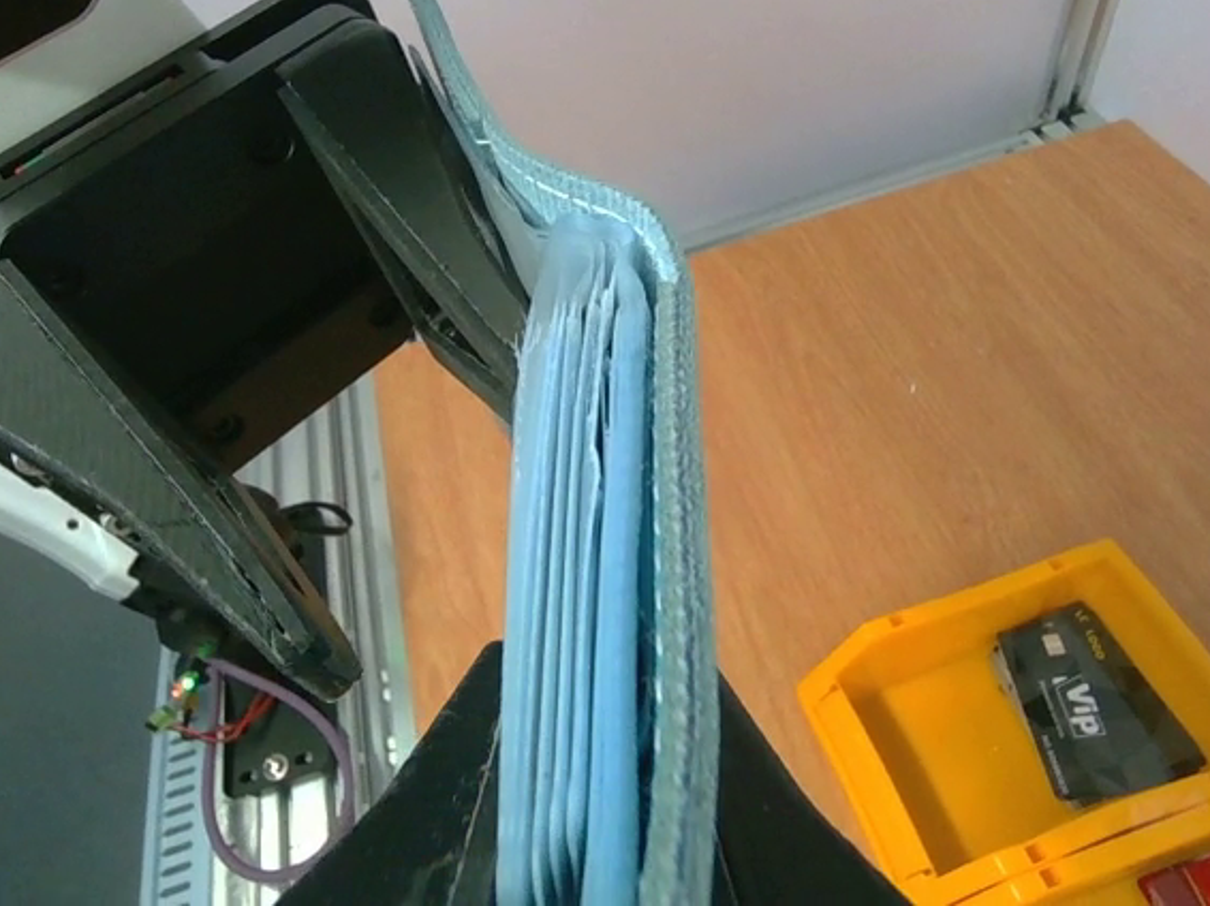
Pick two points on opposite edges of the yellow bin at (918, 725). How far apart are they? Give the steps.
Physical size ≈ 18.2 cm
Edge pixels: (846, 792), (1203, 646)
Size in pixels = √((1203 − 846)² + (792 − 646)²) = 386 px
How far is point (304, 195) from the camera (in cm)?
15.3
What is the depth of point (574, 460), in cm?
6.3
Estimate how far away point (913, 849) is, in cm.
39.1
